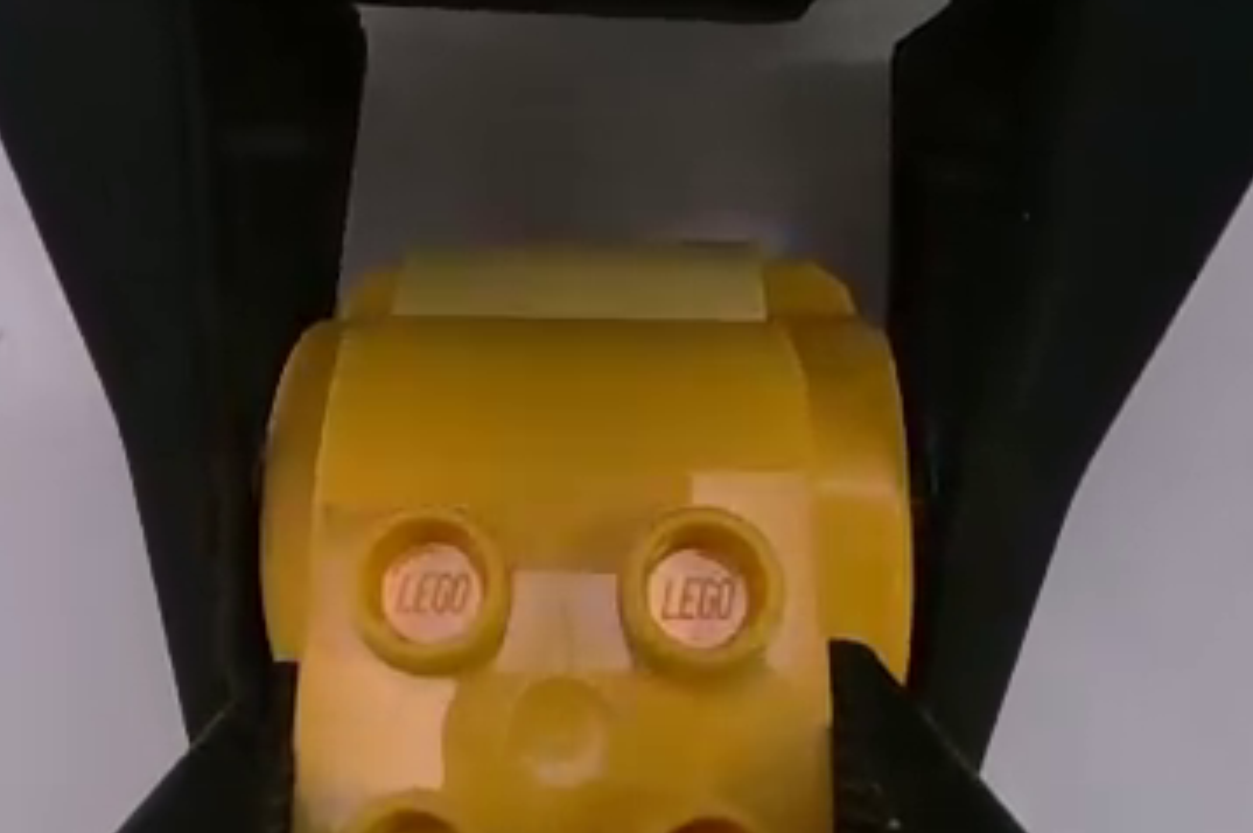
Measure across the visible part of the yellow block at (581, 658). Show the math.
Physical span ≈ 3.9 cm
Opposite edges: (288, 658), (904, 658)
Apparent span = 904 − 288 = 616 px
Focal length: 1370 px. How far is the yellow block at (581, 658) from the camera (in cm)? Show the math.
Distance from the camera = focal length × physical span ÷ apparent span = 1370 × 3.9 ÷ 616 = 8.7 cm
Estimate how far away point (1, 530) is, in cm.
14.5
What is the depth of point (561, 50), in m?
0.163
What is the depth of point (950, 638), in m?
0.108
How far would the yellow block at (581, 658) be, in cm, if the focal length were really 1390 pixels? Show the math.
Distance from the camera = focal length × physical span ÷ apparent span = 1390 × 3.9 ÷ 616 = 8.8 cm
